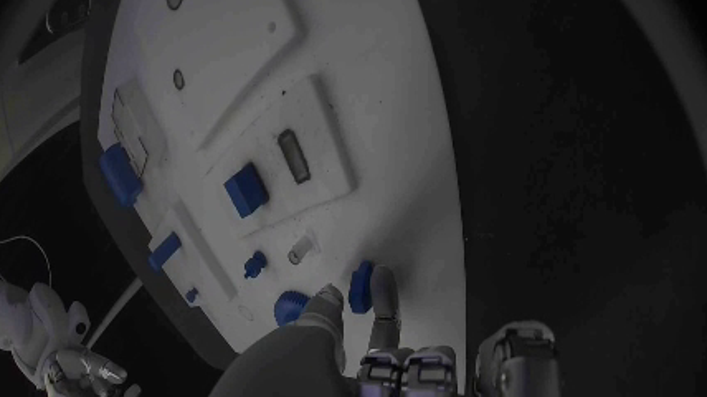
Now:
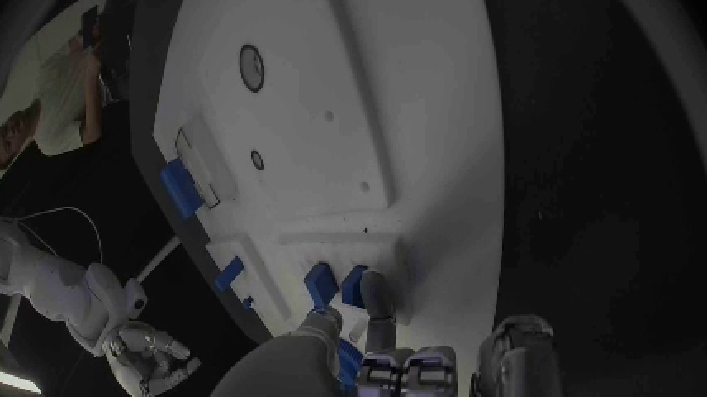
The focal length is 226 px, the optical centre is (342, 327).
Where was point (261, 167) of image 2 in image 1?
[182, 85]
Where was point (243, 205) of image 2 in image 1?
[174, 161]
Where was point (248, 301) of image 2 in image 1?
[192, 295]
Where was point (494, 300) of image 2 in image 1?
[445, 95]
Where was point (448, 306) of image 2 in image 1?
[395, 140]
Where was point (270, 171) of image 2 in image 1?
[190, 83]
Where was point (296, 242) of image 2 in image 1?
[220, 159]
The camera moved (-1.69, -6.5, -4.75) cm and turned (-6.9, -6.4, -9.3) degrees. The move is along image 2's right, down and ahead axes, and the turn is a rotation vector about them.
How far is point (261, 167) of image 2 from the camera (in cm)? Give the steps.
Same point in image 1: (182, 85)
Lens distortion: too large to triangulate
Depth by eye ≈ 13.3 cm
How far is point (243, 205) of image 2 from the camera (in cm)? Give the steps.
Same point in image 1: (174, 161)
Lens distortion: too large to triangulate
Depth by eye ≈ 19.4 cm
